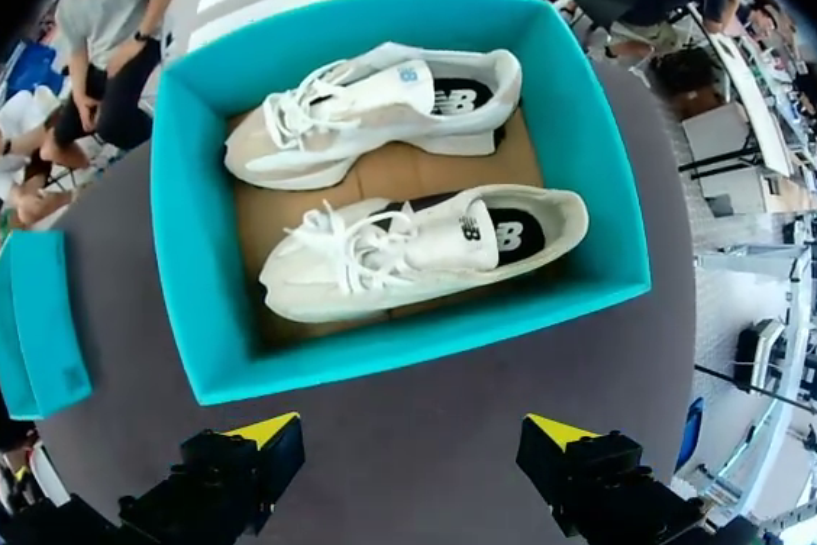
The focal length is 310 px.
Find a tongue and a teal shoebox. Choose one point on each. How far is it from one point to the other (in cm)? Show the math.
Tongue: pixel (458, 242), depth ~ 21.4 cm
Teal shoebox: pixel (220, 81), depth ~ 19.4 cm
Gap across the image ~ 28.7 cm
Depth gap = 21.4 - 19.4 = 2.0 cm
Straight-line distance = sqrt(gap across the image**2 + depth gap**2) = sqrt(28.7**2 + 2.0**2) = 28.8 cm
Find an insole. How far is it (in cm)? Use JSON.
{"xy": [519, 234], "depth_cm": 27.4}
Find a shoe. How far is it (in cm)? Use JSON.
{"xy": [442, 103], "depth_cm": 25.1}
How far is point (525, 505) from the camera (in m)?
0.378
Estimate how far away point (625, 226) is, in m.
0.207
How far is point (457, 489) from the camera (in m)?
0.361
